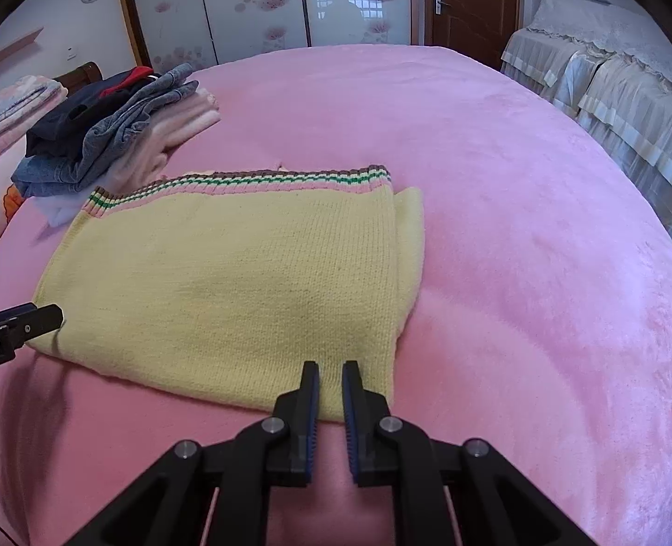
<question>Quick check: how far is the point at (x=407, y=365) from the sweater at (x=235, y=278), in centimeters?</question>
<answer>They're about 10.0 cm apart.</answer>
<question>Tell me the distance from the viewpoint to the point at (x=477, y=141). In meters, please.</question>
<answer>Its depth is about 0.266 m.</answer>
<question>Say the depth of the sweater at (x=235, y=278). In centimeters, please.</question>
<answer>Roughly 14.7 cm from the viewpoint.</answer>
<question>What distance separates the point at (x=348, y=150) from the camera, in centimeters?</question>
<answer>26.3 cm from the camera.</answer>
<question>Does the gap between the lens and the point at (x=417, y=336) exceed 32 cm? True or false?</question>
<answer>false</answer>
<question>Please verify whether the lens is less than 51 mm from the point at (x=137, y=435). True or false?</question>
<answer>false</answer>
